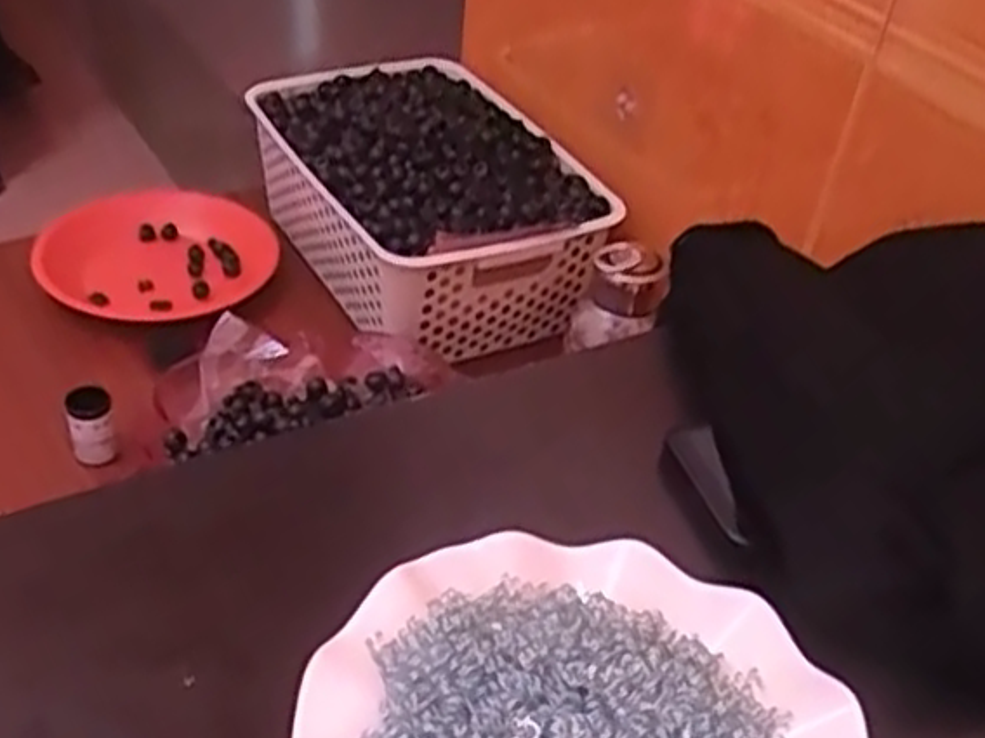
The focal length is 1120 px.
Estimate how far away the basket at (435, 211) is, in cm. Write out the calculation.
Endpoints: (268, 209), (627, 211)
Physical size: about 29.9 cm
Apparent size = sqrt((627 - 268)^2 + (211 - 209)^2) = 359 px
Distance from the camera = focal length * physical size / apparent size = 1120 * 29.9 / 359 = 93.3 cm
